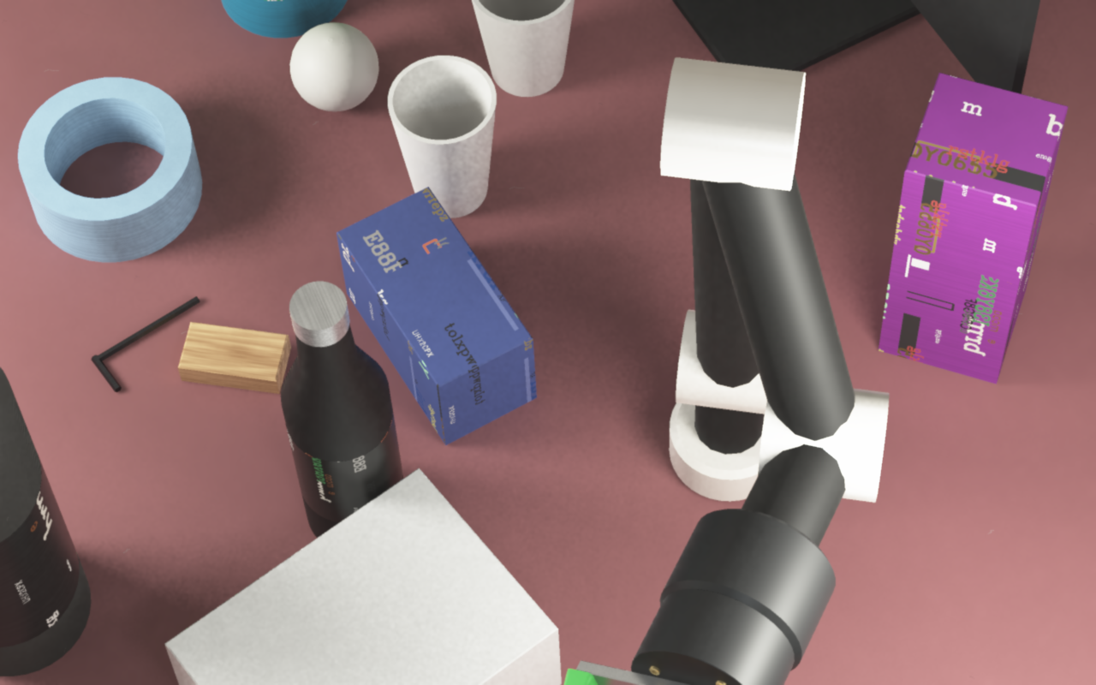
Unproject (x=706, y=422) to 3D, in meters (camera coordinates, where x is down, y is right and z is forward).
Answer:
(0.046, 0.091, 1.581)

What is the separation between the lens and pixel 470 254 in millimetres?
1633

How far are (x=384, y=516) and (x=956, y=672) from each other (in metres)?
0.338

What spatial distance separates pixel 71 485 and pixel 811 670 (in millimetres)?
453

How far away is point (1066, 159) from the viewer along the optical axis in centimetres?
174.2

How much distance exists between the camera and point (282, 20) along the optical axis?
1.792 metres

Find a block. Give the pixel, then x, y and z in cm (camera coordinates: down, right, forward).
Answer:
(235, 357), at (0.9, -19.0, 166.5)

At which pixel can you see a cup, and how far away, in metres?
[441, 114], 1.717 metres

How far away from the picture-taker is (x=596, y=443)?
1.647 meters

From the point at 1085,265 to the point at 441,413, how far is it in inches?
16.33

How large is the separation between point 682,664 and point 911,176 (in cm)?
39.0

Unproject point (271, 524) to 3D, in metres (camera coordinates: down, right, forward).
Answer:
(0.108, -0.163, 1.626)

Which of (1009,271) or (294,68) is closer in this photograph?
(1009,271)

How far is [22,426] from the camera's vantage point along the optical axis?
4.681ft

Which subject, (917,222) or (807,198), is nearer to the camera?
(917,222)

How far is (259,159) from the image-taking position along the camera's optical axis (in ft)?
5.773

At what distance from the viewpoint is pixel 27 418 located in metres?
1.667

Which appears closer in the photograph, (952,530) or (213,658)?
(213,658)

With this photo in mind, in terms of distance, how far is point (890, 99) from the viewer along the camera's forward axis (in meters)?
1.770
